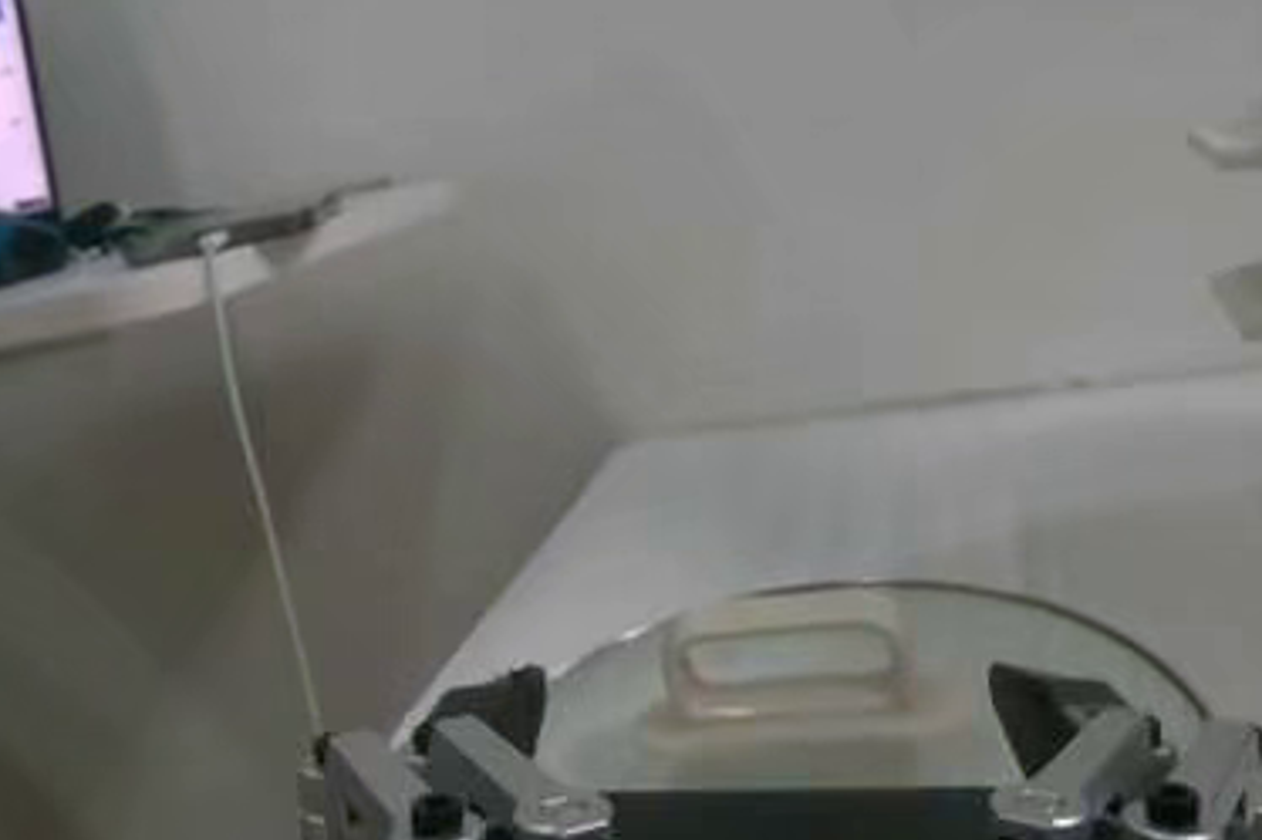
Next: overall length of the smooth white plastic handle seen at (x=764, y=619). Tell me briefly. It measures roughly 3.5 inches.
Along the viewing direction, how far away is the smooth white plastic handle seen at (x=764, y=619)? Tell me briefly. It's 14.9 inches away.
